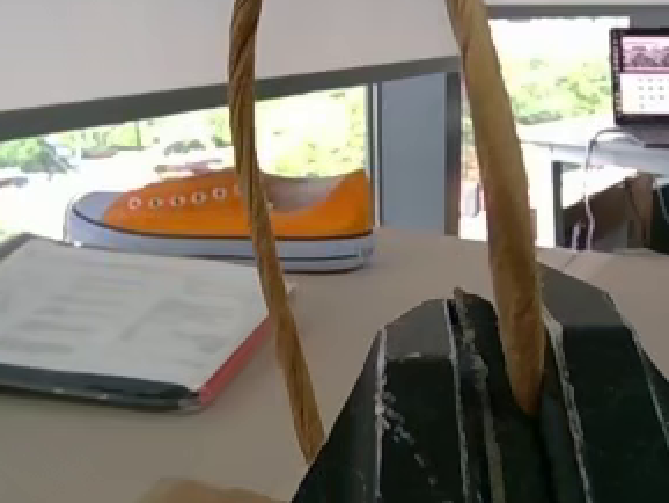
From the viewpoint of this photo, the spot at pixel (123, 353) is 0.545 m away.
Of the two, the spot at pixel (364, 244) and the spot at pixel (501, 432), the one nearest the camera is the spot at pixel (501, 432).
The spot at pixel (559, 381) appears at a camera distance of 0.067 m.
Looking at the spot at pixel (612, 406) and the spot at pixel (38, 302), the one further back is the spot at pixel (38, 302).
